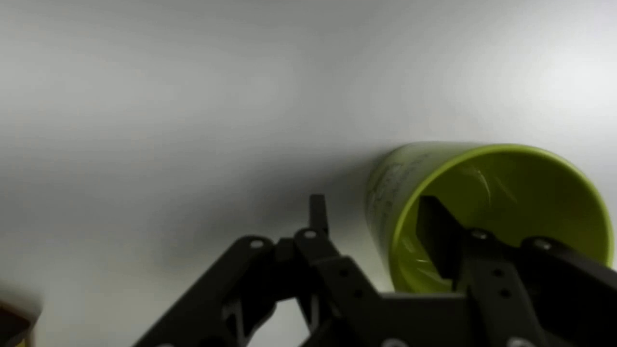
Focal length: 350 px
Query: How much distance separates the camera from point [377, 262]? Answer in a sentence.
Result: It's roughly 236 millimeters from the lens.
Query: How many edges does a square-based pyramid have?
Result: Eight edges
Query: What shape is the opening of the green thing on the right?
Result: Round
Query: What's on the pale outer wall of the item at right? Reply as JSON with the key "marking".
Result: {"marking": "small faint print"}
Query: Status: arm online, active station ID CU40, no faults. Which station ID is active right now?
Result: The active station ID is CU40.
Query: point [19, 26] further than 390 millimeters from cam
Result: No.
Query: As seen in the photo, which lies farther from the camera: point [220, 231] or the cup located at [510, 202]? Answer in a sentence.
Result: It's point [220, 231].
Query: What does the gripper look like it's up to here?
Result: It seems to be grasping a cup by its rim, with one finger inside.
